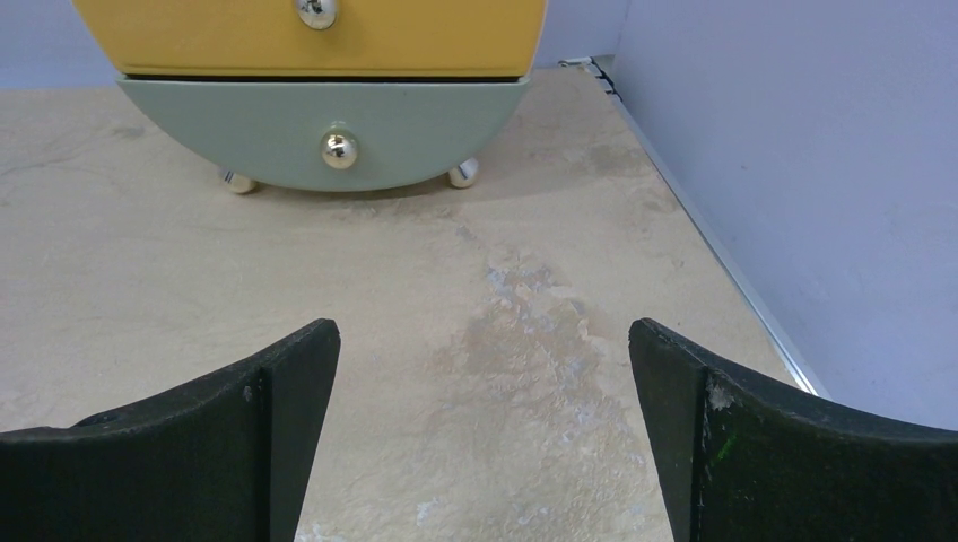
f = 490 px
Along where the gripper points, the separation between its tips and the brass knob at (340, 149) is 15 cm.
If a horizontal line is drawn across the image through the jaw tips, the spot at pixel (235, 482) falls below it.
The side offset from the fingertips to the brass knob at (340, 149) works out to 8 cm left.
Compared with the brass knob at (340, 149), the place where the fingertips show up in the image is lower.
